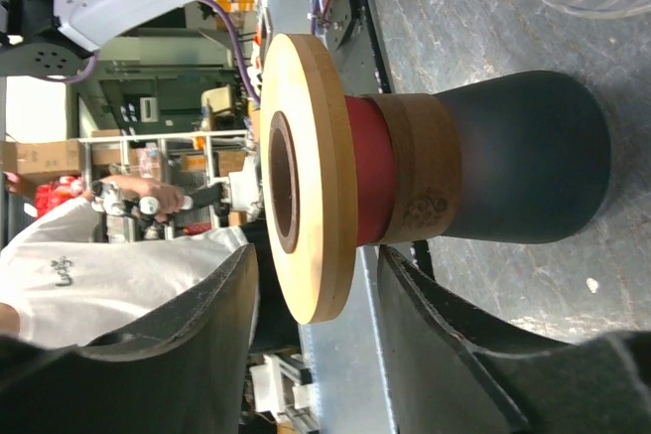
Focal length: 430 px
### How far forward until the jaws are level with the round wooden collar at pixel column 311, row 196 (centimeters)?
1 cm

